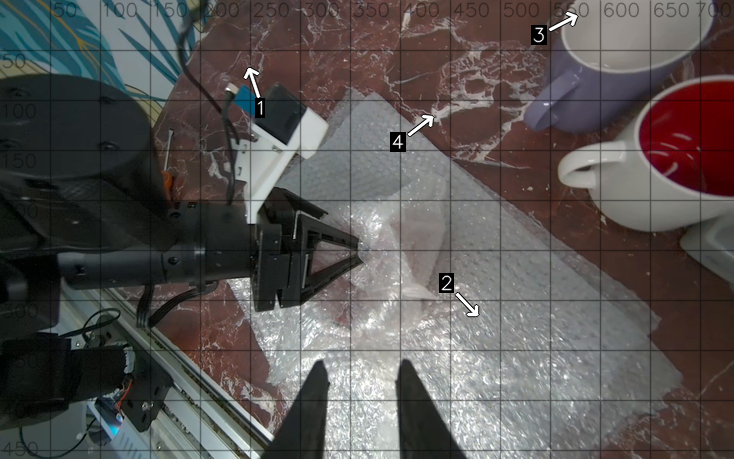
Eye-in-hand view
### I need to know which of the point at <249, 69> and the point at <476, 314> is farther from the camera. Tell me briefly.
The point at <249, 69> lies farther out.

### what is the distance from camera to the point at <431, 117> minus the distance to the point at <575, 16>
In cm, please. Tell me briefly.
It's 12 cm deeper.

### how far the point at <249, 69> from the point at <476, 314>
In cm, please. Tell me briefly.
Straight line: 52 cm.

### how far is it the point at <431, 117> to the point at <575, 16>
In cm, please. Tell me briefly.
Estimated: 15 cm.

